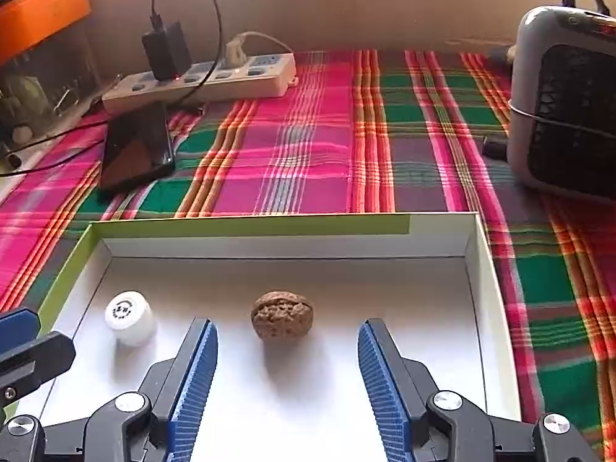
What would you say the width of the walnut located at (281, 316) is?
[1] 0.8 cm [2] 3.0 cm [3] 1.5 cm [4] 0.4 cm
2
Please tell me whether the walnut located at (281, 316) or the power strip is farther from the camera.
[1] the power strip [2] the walnut
1
What's farther from the viewpoint: the orange tray or the small heater?
[1] the orange tray [2] the small heater
1
